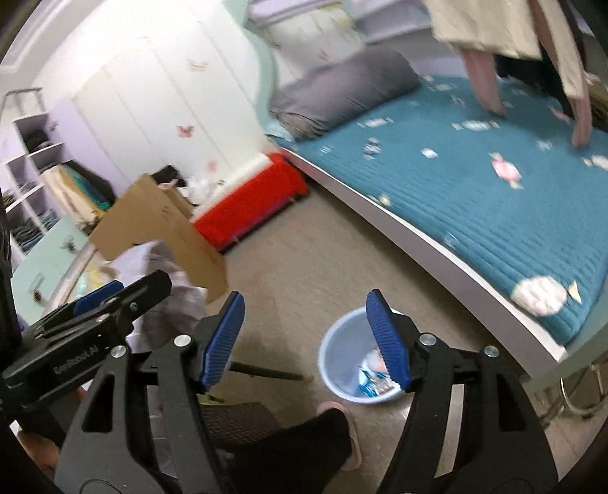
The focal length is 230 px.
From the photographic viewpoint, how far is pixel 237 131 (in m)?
1.59

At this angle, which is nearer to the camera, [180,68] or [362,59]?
[362,59]

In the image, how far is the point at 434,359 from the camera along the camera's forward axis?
0.208 ft

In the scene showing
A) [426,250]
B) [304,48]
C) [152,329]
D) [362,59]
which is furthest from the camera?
[304,48]

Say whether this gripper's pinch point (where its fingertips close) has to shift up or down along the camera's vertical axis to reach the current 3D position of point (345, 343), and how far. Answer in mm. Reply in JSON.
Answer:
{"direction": "down", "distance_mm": 272}

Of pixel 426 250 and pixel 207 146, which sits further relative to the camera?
pixel 207 146

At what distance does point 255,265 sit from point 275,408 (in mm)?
860

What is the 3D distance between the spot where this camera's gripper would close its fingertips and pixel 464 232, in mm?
393

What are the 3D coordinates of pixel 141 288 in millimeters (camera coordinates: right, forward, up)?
(-95, 108, -31)

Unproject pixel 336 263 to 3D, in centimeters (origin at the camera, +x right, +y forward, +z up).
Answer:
(14.5, 109.9, -13.8)

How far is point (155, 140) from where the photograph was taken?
138.3cm

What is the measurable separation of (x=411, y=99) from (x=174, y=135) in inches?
63.00

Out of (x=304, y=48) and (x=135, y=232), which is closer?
(x=135, y=232)

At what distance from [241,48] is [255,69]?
8.33 inches

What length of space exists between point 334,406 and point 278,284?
0.70 m

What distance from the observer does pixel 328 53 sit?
1.47 m

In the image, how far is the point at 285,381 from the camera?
30.55 inches

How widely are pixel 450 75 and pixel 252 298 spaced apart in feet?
6.24

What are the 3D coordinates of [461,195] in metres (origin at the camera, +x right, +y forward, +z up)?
(0.351, 0.439, 0.087)

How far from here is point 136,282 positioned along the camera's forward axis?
11.0 cm

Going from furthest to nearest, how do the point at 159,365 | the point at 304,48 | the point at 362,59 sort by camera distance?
the point at 304,48 > the point at 362,59 > the point at 159,365

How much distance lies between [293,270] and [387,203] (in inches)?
29.12

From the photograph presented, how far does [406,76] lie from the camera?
105.0cm

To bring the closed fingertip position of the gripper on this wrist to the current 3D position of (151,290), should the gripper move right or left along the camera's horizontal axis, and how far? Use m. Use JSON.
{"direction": "left", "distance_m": 0.093}

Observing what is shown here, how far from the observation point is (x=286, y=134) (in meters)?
1.44

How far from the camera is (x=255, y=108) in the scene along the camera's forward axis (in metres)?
1.55

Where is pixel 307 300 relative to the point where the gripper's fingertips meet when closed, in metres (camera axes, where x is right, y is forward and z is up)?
(0.009, 0.896, -0.260)
